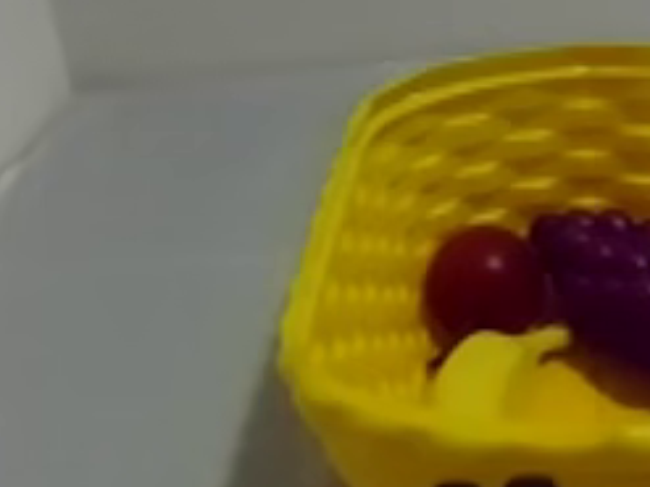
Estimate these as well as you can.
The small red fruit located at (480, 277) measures 4.8 cm across.
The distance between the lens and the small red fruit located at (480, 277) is 41.2 cm.
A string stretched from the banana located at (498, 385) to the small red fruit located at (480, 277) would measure 5.5 cm.
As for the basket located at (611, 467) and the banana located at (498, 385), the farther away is the banana.
